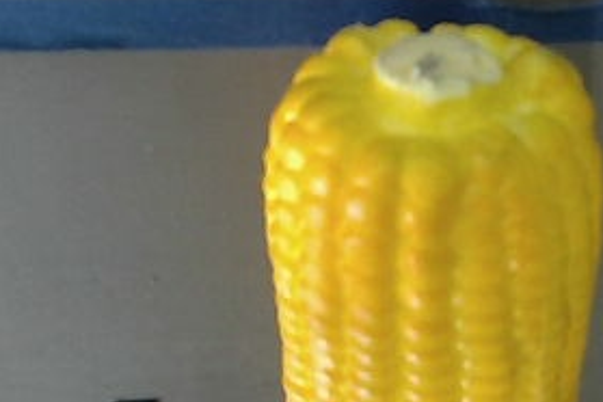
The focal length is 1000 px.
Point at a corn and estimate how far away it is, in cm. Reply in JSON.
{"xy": [433, 165], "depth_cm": 13.1}
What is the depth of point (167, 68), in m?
0.161
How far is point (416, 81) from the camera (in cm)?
13.8
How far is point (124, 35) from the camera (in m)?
0.157
